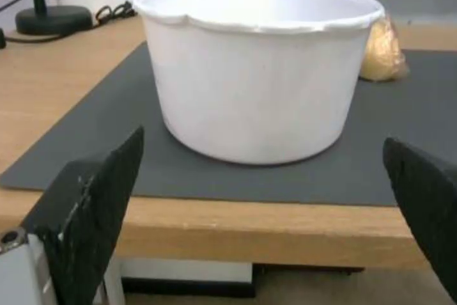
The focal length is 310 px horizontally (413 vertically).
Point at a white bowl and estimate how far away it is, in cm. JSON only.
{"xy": [258, 72], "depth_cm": 23.2}
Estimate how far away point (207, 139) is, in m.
0.268
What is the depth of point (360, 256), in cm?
23.2
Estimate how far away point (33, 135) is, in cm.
31.5
